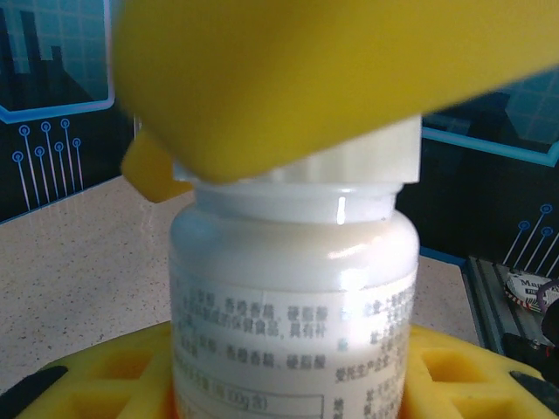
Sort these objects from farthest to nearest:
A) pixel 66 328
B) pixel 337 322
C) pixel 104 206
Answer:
pixel 104 206
pixel 66 328
pixel 337 322

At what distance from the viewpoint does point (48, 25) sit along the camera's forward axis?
0.53m

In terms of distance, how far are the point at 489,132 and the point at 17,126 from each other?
76.1cm

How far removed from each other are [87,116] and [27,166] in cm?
14.4

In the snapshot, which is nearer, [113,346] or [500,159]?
[113,346]

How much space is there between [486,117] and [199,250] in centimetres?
63.6

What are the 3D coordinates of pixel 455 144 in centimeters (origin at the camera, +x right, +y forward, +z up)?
(30.5, 58.5, 11.2)

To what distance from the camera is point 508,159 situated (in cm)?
56.5

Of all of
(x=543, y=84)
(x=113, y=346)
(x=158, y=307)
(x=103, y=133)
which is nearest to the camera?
(x=113, y=346)

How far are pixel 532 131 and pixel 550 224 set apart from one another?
0.17 metres

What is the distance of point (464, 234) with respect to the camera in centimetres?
63.5

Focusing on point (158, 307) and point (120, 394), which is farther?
point (158, 307)

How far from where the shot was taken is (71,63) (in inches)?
22.83

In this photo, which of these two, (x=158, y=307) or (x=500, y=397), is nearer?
(x=500, y=397)

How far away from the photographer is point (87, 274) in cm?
44.7

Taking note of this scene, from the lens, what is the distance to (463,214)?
622 millimetres

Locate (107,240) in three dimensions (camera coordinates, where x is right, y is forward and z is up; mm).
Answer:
(-264, 520, -48)

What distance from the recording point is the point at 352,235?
4.9 centimetres

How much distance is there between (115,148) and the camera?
28.70 inches

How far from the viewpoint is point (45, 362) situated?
328 millimetres

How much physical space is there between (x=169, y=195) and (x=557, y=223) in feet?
2.27

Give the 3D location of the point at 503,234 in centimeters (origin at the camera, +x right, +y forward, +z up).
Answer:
(40.6, 61.0, -4.6)

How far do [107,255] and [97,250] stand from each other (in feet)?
0.07
